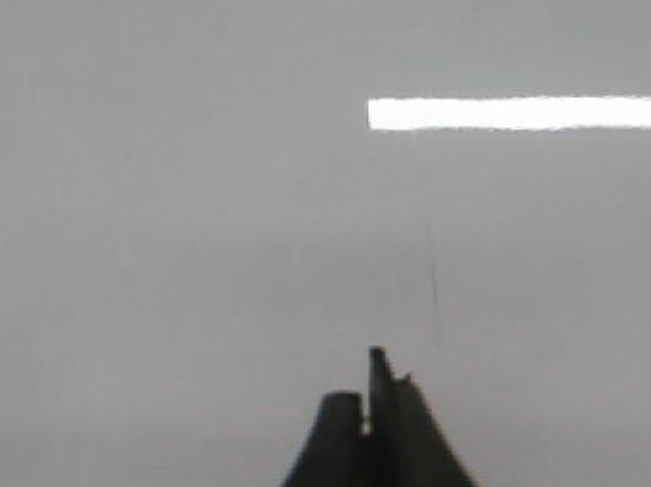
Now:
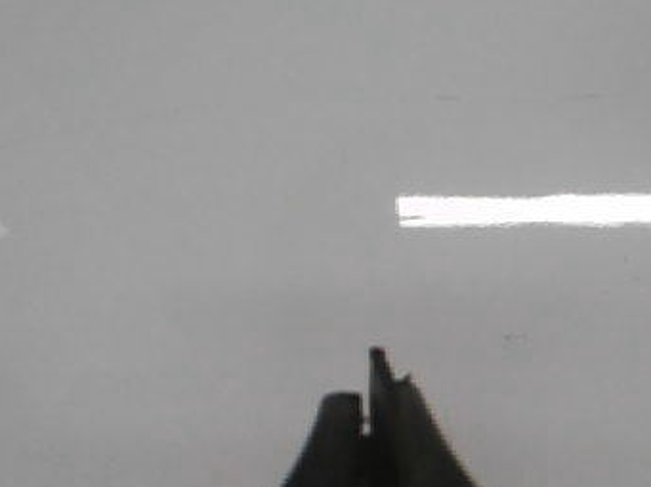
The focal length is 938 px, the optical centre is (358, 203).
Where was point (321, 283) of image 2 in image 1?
out of view
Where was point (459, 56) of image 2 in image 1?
out of view
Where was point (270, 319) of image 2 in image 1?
out of view
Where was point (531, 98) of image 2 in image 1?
out of view
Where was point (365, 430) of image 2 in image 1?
on the gripper
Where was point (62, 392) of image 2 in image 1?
out of view
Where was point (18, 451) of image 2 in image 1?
out of view
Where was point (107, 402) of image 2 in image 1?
out of view
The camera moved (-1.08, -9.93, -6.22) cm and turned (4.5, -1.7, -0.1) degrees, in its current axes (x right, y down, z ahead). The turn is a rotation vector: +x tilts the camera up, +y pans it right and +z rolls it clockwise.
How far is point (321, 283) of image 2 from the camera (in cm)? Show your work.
In image 1: out of view, so can't triangulate
Depth by eye ≈ 38.7 cm
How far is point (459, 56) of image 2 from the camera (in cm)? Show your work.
In image 1: out of view, so can't triangulate
Depth by eye ≈ 39.1 cm
